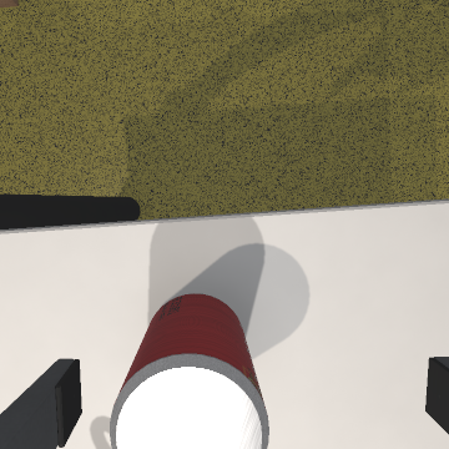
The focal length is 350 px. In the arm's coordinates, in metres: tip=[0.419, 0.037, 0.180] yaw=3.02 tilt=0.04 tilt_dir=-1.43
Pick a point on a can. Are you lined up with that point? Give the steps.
Can: pixel (191, 383)
Where the gripper would land: (224, 271)
Error right in the picture ≈ -0.021 m
Error up in the picture ≈ -0.027 m
Picture right, in the arm's axes = (cos(yaw), sin(yaw)) = (cos(3.02), sin(3.02)) = (-0.993, 0.121)
Picture up, in the arm's axes = (-sin(yaw), cos(yaw)) = (-0.121, -0.993)
Move = error right × picture right + error up × picture up = -0.021 × (-0.993, 0.121) + (-0.027) × (-0.121, -0.993) = (0.024, 0.024) m
Target = tip + move = (0.419, 0.037) + (0.024, 0.024) = (0.443, 0.061) m
Length of the move = √(0.024² + 0.024²) = 0.034 m
Lined up (within 0.02 m)? 0.034 ≥ 0.02, so no
